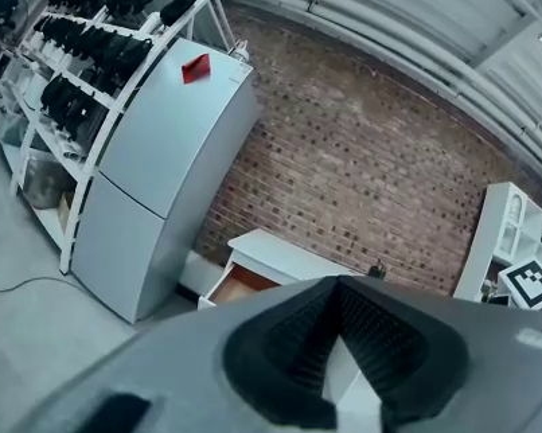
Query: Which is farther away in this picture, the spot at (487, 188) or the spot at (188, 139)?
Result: spot at (487, 188)
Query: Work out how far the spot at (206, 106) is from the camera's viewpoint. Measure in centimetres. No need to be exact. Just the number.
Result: 91
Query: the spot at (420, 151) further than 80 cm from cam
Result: yes
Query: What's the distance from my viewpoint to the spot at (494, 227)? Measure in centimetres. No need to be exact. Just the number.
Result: 102
